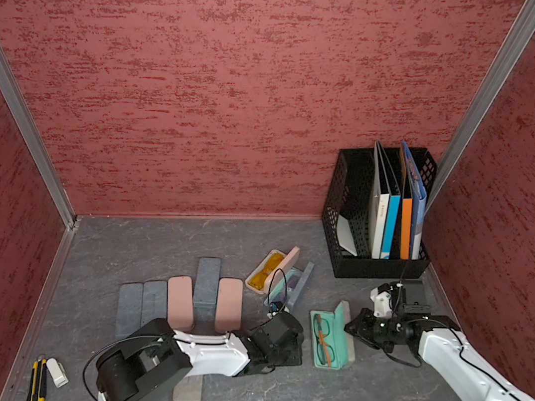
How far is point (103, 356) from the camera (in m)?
0.521
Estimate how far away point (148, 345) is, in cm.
54.3
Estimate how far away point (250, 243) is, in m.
1.169
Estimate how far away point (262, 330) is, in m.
0.728
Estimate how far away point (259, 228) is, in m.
1.211
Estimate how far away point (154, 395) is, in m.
0.487
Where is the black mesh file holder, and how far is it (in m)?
(346, 218), 1.218 m
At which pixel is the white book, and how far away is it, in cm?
(379, 208), 90.1 cm
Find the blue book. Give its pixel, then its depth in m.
(418, 204), 0.867 m
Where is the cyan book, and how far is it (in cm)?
(391, 236), 96.8 cm
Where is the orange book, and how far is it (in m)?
(406, 207), 0.887 m
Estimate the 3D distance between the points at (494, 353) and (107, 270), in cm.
107.1
